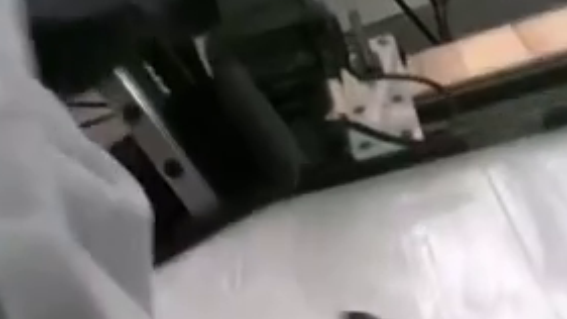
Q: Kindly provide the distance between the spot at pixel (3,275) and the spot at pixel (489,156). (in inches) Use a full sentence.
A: The actual distance between the spot at pixel (3,275) and the spot at pixel (489,156) is close to 19.8 in.
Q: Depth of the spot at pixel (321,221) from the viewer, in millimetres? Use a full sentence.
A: The z-distance from the camera to the spot at pixel (321,221) is 527 mm.
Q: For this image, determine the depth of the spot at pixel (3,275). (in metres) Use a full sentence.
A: The distance between the lens and the spot at pixel (3,275) is 0.067 m.
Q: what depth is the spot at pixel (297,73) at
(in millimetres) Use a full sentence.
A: From the viewpoint of this photo, the spot at pixel (297,73) is 481 mm away.
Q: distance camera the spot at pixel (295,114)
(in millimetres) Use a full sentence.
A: The depth of the spot at pixel (295,114) is 509 mm.
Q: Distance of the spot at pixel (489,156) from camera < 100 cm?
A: yes
